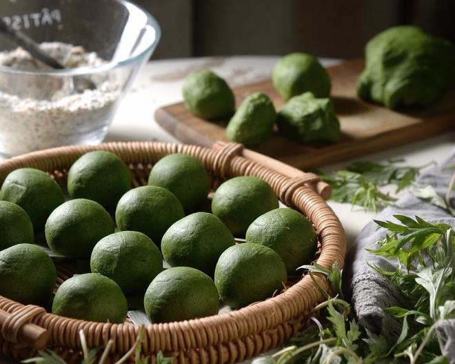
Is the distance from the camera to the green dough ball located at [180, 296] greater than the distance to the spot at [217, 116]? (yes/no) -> No
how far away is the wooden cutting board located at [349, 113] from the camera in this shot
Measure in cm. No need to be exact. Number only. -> 113
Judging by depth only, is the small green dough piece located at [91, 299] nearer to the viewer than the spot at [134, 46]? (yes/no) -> Yes
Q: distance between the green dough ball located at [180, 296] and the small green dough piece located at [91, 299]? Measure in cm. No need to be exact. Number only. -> 6
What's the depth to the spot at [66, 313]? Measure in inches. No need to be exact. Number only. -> 28
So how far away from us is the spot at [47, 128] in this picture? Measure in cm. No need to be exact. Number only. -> 101
